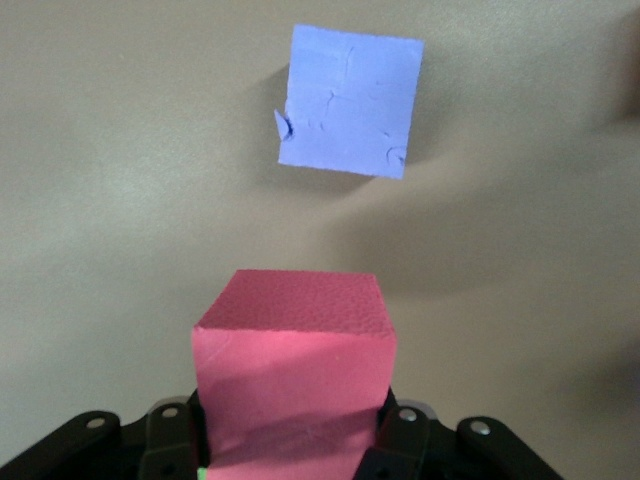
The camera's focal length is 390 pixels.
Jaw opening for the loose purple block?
2.3 inches

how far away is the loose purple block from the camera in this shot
7.0 inches

